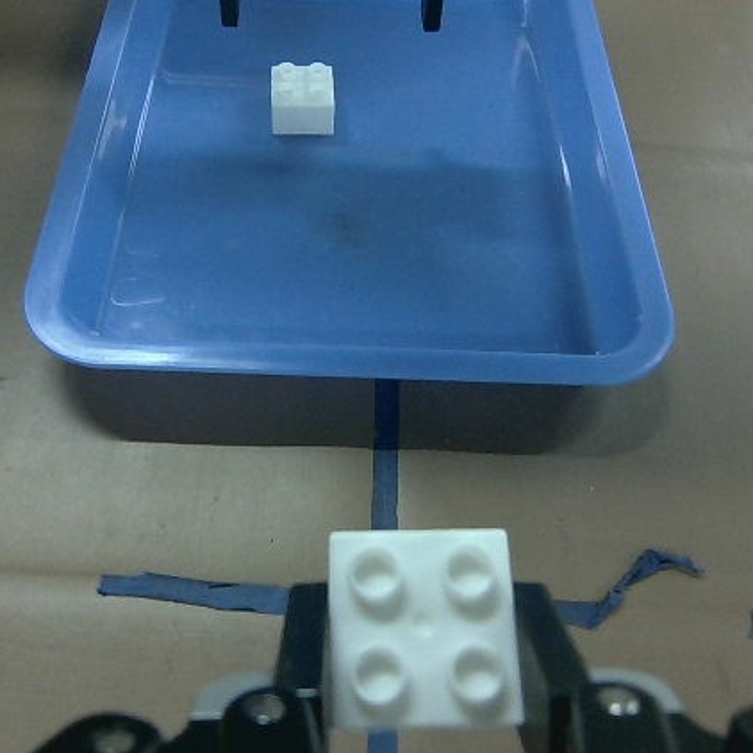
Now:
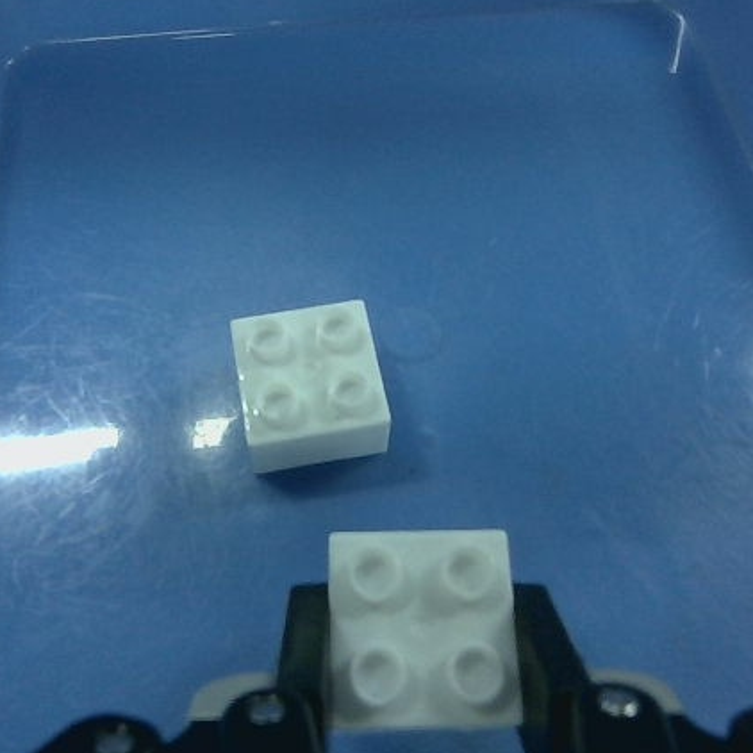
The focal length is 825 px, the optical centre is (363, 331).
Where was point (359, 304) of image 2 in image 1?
[330, 68]
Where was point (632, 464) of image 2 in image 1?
[443, 153]
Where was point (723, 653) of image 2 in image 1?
[464, 216]
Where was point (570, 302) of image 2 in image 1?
[432, 95]
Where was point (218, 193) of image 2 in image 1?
[273, 36]
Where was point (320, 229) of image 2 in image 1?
[320, 55]
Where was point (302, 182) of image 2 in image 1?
[315, 37]
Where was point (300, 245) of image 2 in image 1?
[309, 60]
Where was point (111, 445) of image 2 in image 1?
[210, 118]
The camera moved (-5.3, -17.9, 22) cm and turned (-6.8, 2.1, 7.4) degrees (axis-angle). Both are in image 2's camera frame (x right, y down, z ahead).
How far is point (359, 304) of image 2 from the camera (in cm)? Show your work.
In image 1: (330, 68)
Lens distortion: small
Corrected for the turn = (330, 68) rotated by (6.8, -2.1, -7.4) degrees = (256, -36)
Shift in y = -36 - 304 = -340 px
Pixels from centre = -36 - 331 = -367 px
Depth = (focal length * move down - pixels from centre * move ahead) / shift = (825 * (-17.9) - (-367) * 22) / (-340) = (-14767.5 - (-8074)) / (-340) = -6693.5 / (-340) = 19.7 cm
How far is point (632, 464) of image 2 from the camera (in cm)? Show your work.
In image 1: (443, 153)
Lens distortion: small
Corrected for the turn = (443, 153) rotated by (6.8, -2.1, -7.4) degrees = (384, 41)
Shift in y = 41 - 464 = -423 px
Pixels from centre = 41 - 331 = -290 px
Depth = (focal length * move down - pixels from centre * move ahead) / shift = (825 * (-17.9) - (-290) * 22) / (-423) = (-14767.5 - (-6380)) / (-423) = -8387.5 / (-423) = 19.8 cm
